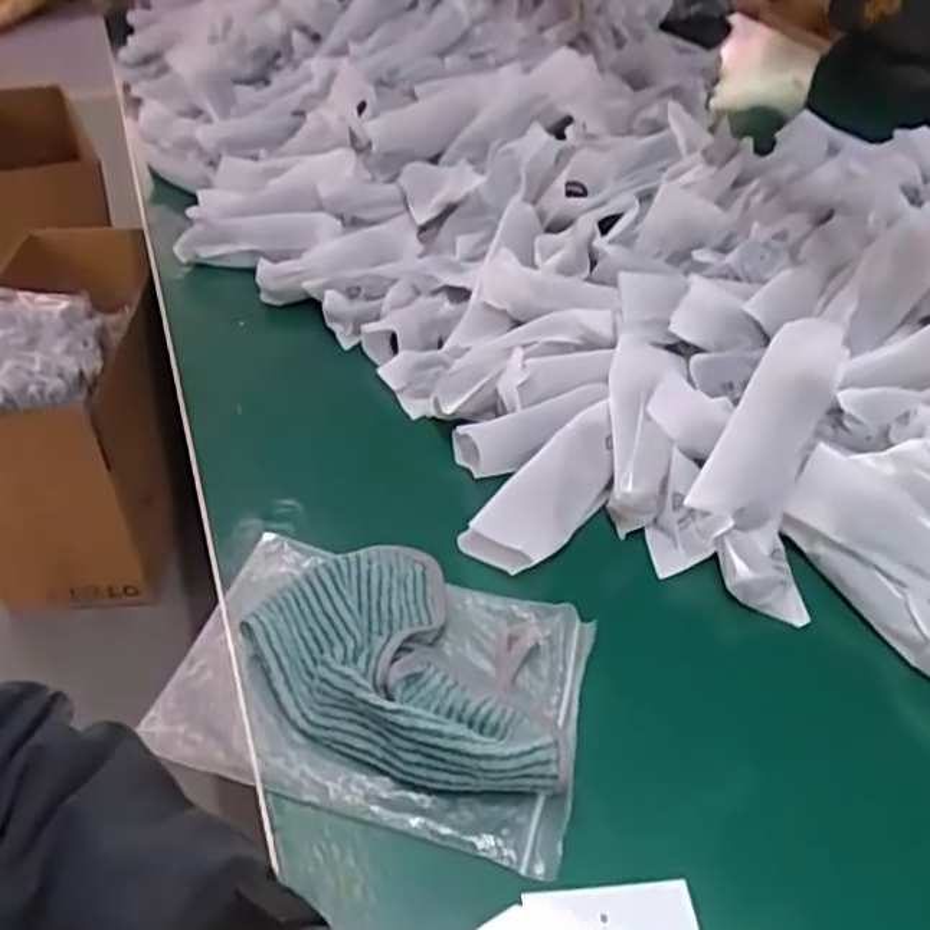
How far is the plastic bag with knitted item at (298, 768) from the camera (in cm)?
45.5
